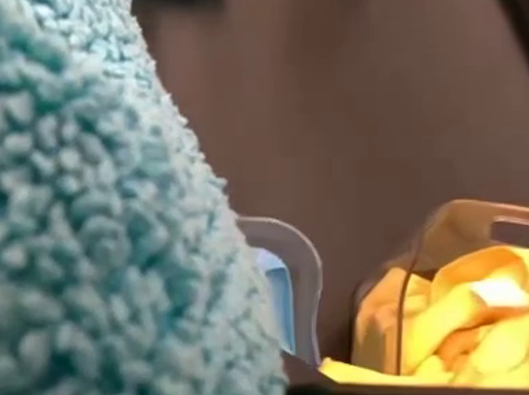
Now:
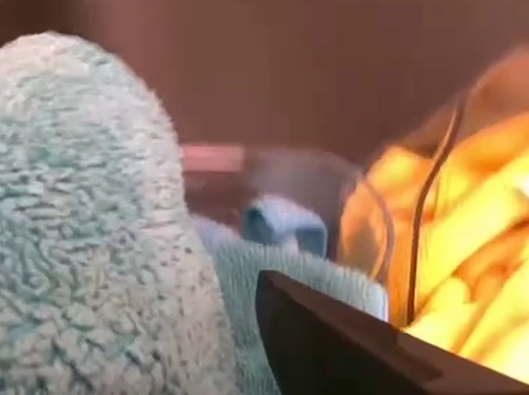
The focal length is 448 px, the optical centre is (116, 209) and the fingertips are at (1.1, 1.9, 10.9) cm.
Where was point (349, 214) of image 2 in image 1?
[363, 314]
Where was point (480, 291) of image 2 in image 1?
[454, 365]
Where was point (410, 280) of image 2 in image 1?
[401, 355]
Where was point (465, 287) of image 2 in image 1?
[442, 362]
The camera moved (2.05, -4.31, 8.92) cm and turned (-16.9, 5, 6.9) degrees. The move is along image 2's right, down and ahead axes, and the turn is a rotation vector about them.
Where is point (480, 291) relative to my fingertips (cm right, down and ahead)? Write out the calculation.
Match in image 1: (454, 365)
Lens distortion: small
Corrected for the turn = (454, 365) rotated by (16.9, -5, -6.9) degrees = (391, 188)
Disparity in y = 188 − 291 = -103 px
Pixels from centre = 188 − 209 = -21 px
Depth = (focal length × move down − pixels from centre × move ahead) / disparity = (448 × (-4.31) − (-21) × 8.92) / (-103) = (-1930.88 − (-187.32)) / (-103) = -1743.56 / (-103) = 16.9 cm
Right of the camera ≈ 13.9 cm
Down from the camera ≈ 3.1 cm
Offset = (right, down, depth) − fingertips = (13.9, 3.1, 16.9) − (1.1, 1.9, 10.9) = (12.8, 1.2, 6.0) cm
Between the fingers? no
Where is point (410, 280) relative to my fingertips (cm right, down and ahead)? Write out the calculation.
Match in image 1: (401, 355)
Lens distortion: small
Corrected for the turn = (401, 355) rotated by (16.9, -5, -6.9) degrees = (346, 185)
Disparity in y = 185 − 280 = -95 px
Pixels from centre = 185 − 209 = -24 px
Depth = (focal length × move down − pixels from centre × move ahead) / disparity = (448 × (-4.31) − (-24) × 8.92) / (-95) = (-1930.88 − (-214.08)) / (-95) = -1716.8 / (-95) = 18.1 cm
Right of the camera = (x − centre x) × depth / focal length = (410 − 116) × 18.1 / 448 = 11.9 cm
Down from the camera = (y − centre y) × depth / focal length = (280 − 209) × 18.1 / 448 = 2.9 cm
Offset = (right, down, depth) − fingertips = (11.9, 2.9, 18.1) − (1.1, 1.9, 10.9) = (10.8, 1.0, 7.2) cm
Between the fingers? no
